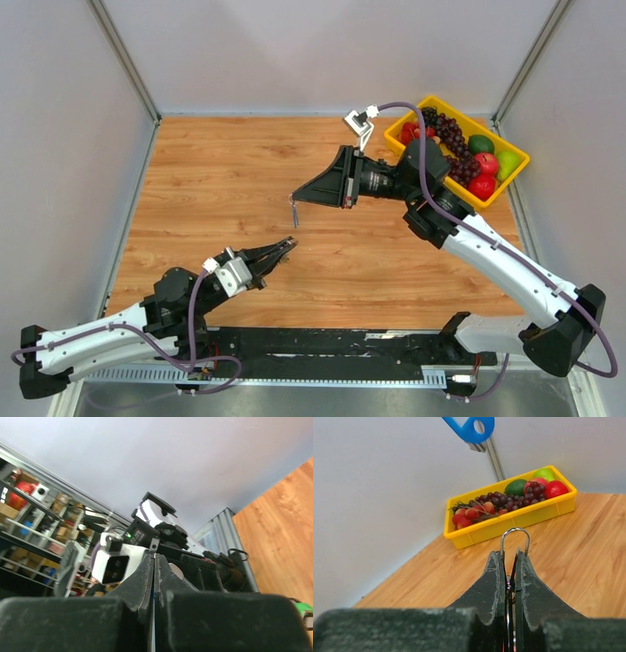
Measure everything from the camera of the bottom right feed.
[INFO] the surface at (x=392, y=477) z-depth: 0.790 m
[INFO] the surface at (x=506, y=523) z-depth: 0.716 m
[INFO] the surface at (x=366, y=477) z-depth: 0.744 m
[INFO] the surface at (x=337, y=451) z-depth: 0.693 m
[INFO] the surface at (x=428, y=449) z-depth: 0.853 m
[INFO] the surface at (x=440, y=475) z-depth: 0.893 m
